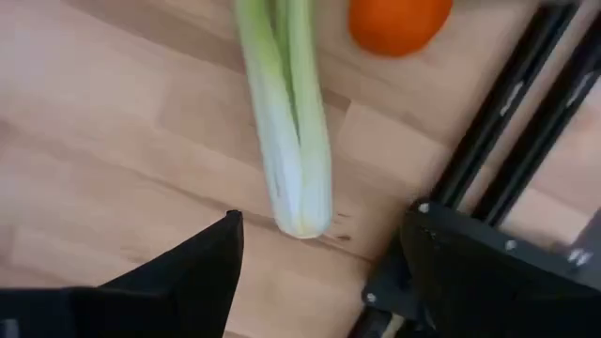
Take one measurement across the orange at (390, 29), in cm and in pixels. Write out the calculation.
Physical size: about 6.5 cm
Edges: (348, 29), (440, 29)
Apparent size = 440 - 348 = 92 px
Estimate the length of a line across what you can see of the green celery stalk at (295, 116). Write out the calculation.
Physical size: about 5.7 cm
Edges: (256, 121), (324, 113)
Apparent size = sqrt((324 - 256)^2 + (121 - 113)^2) = 68 px
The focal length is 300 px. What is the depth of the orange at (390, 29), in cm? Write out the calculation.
Distance = focal length * physical size / apparent size = 300 * 6.5 / 92 = 21.2 cm
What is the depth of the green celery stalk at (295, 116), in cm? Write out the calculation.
Distance = focal length * physical size / apparent size = 300 * 5.7 / 68 = 25.1 cm
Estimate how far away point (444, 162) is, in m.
0.302
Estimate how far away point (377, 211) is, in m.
0.309
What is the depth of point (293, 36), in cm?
22.5
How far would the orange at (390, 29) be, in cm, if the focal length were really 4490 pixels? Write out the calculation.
Distance = focal length * physical size / apparent size = 4490 * 6.5 / 92 = 317.2 cm
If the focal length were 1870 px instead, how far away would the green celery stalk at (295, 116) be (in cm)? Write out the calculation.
Distance = focal length * physical size / apparent size = 1870 * 5.7 / 68 = 156.8 cm
